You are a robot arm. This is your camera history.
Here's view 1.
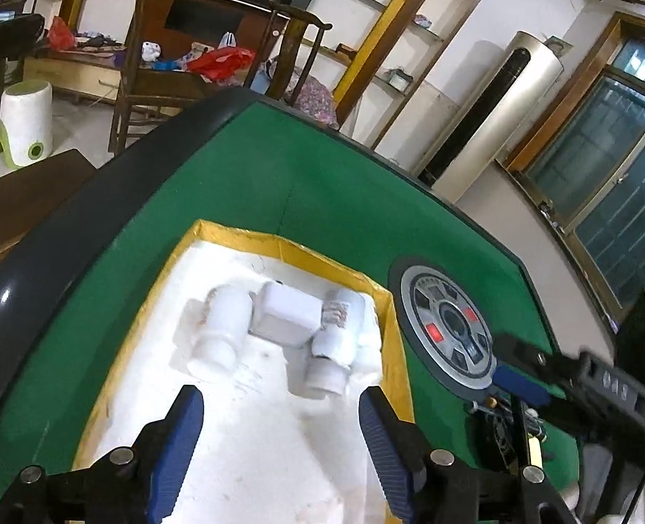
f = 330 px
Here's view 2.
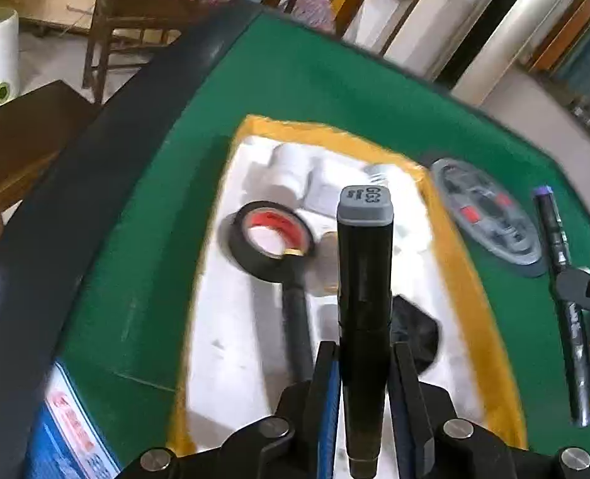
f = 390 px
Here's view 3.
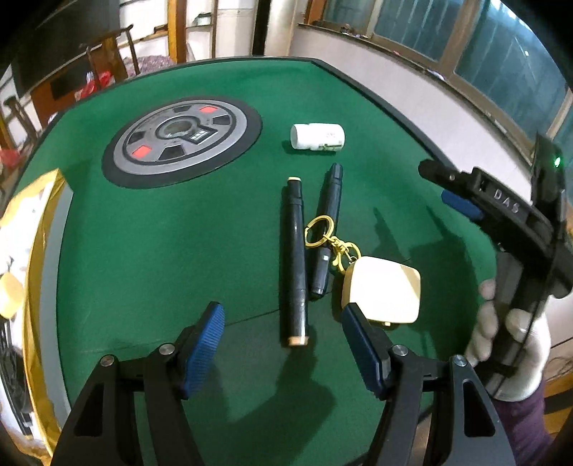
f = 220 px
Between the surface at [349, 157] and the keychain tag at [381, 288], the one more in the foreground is the keychain tag at [381, 288].
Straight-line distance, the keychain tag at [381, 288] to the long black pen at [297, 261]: 0.066 m.
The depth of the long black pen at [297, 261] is 0.160 m.
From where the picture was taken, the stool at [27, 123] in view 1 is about 0.928 m away.
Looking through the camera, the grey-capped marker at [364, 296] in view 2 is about 0.091 m away.
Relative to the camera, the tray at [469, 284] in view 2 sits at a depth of 0.265 m.
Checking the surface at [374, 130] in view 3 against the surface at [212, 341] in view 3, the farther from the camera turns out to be the surface at [374, 130] in view 3.
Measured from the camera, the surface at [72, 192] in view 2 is 0.234 m away.
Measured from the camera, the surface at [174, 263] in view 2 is 0.238 m away.
